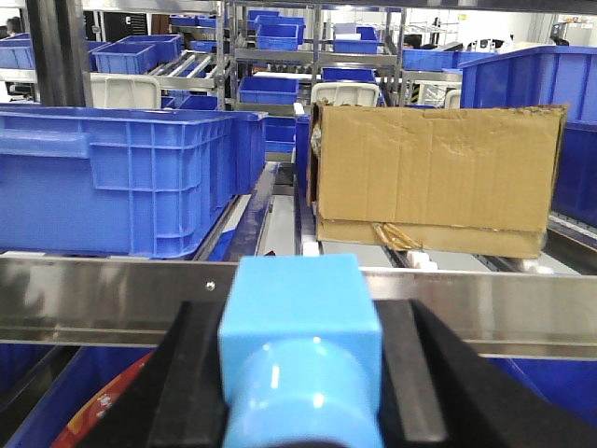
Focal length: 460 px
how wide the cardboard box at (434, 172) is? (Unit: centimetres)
18.5 centimeters

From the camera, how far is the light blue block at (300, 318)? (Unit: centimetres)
8.6 centimeters

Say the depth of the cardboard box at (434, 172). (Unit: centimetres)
59.3 centimeters

